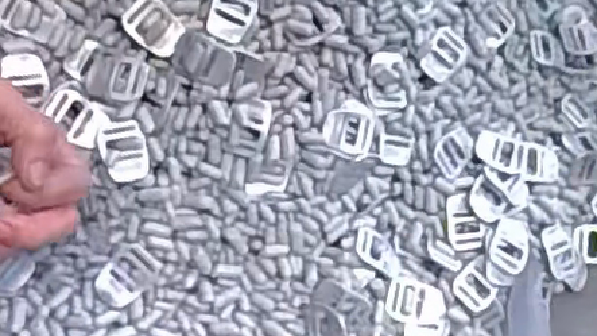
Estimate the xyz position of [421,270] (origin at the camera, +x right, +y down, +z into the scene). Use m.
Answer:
(0.086, 0.072, 0.609)

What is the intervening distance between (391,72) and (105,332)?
10.07 inches

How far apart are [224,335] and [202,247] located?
5.8 cm

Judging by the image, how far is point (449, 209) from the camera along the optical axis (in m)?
0.617

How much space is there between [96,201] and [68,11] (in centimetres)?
12.1

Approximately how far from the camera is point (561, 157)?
2.181 ft

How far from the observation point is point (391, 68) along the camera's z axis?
0.605 metres

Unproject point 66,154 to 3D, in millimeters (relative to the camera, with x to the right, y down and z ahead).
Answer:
(-110, -7, 421)

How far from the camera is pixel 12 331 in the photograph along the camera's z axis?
0.534m

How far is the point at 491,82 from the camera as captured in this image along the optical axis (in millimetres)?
652

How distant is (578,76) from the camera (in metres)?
0.702

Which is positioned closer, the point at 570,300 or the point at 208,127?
the point at 208,127

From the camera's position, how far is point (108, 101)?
1.795 ft

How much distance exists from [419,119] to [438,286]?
12.0 cm

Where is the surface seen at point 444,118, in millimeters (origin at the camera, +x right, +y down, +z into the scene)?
(107, -37, 630)

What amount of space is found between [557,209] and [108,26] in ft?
1.161

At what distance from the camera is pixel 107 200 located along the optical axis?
55.9cm

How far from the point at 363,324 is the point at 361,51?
0.186 meters

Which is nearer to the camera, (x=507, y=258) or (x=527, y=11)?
(x=507, y=258)

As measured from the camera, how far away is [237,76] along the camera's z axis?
0.563 metres

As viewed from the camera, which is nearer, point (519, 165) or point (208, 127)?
point (208, 127)
